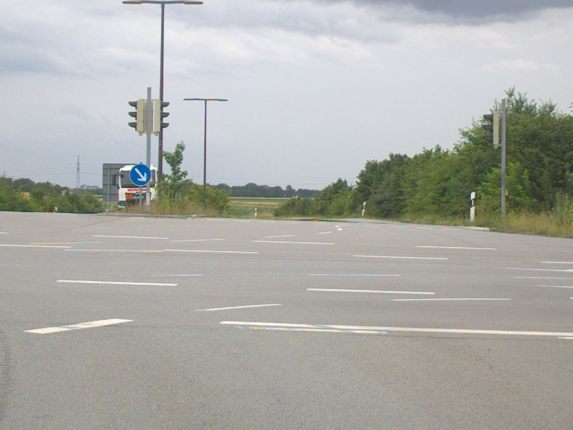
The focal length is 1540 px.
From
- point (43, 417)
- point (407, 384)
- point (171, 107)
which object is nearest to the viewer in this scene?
point (43, 417)

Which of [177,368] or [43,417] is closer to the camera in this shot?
[43,417]

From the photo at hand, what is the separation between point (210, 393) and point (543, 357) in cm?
352

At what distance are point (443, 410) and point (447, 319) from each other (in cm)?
535

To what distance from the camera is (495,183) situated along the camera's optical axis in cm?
5422

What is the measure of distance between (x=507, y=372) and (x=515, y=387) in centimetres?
72

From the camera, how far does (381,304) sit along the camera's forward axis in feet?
53.8

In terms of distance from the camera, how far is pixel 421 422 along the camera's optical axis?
9.34 m

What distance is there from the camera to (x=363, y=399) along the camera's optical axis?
1019 centimetres

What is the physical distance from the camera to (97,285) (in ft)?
57.9

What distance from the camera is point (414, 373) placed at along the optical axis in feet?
37.4

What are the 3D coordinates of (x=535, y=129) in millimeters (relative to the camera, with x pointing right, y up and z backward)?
(7977, 2724, -49621)

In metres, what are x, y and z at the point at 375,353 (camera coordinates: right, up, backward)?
(0.72, -1.11, -12.54)

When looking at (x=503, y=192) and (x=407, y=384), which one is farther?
(x=503, y=192)

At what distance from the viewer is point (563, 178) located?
48.0 metres

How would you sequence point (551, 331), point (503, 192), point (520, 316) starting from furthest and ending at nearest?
point (503, 192)
point (520, 316)
point (551, 331)

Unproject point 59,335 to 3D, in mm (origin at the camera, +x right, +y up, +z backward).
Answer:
(-1918, -1005, -13005)

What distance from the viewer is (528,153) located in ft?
165

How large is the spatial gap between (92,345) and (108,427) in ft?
11.7

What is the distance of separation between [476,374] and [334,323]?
3092mm

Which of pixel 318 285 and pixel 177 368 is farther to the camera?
pixel 318 285

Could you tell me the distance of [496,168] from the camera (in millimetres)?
54368

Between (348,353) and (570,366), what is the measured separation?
68.9 inches
